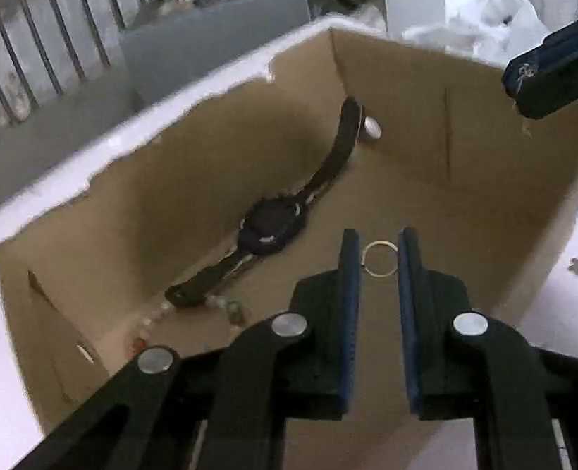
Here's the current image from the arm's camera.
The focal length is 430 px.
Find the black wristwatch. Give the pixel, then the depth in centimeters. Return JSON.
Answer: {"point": [272, 231], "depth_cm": 32.4}
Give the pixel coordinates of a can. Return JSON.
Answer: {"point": null}
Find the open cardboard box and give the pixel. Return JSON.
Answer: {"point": [490, 181]}
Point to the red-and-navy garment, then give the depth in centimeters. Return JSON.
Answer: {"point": null, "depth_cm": null}
